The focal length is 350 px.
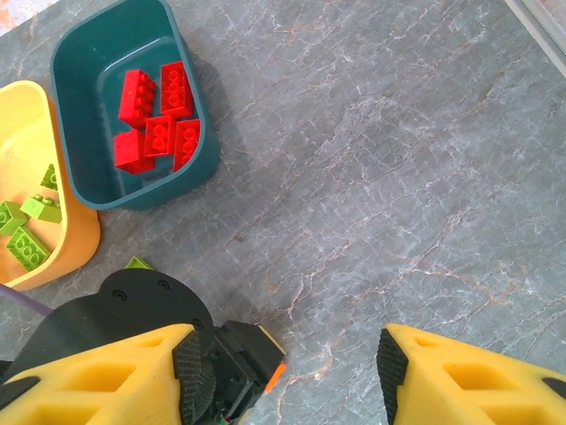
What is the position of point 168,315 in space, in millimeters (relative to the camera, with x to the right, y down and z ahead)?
(-54, 48, 156)

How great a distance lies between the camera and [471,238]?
318 millimetres

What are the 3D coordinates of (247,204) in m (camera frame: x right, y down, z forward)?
(-0.043, -0.006, 0.380)

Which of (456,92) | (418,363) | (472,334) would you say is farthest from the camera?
(456,92)

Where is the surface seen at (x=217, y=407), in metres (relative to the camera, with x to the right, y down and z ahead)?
(-0.046, 0.130, 0.225)

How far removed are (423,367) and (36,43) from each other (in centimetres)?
66.8

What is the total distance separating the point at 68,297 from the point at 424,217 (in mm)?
414

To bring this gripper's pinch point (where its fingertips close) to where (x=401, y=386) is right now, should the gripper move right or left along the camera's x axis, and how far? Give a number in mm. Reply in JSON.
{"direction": "right", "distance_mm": 25}

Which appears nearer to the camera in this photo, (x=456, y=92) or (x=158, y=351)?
(x=158, y=351)

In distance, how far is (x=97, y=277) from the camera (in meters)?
0.41

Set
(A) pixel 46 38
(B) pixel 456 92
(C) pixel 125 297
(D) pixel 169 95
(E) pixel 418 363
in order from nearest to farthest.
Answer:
(E) pixel 418 363
(C) pixel 125 297
(B) pixel 456 92
(D) pixel 169 95
(A) pixel 46 38

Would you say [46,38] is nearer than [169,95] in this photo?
No

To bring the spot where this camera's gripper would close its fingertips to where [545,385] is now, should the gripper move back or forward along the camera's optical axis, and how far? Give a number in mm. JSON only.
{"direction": "back", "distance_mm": 33}

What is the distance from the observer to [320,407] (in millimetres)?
318

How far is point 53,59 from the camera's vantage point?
1.329 feet

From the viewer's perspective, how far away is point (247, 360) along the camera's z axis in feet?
0.82

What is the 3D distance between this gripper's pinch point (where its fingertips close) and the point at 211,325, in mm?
89

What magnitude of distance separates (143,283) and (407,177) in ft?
0.89

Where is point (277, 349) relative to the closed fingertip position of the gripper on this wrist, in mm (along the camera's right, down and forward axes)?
(-8, 78, 185)

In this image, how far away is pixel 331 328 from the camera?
33.1 centimetres

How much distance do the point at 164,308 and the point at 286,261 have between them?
0.674 feet

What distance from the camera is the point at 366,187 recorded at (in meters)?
0.35

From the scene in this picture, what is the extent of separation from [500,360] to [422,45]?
0.38 meters

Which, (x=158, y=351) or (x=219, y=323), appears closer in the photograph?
(x=158, y=351)

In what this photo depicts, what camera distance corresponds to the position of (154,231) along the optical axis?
40.1 cm

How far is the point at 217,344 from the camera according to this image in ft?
0.77

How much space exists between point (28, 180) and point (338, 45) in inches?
17.20
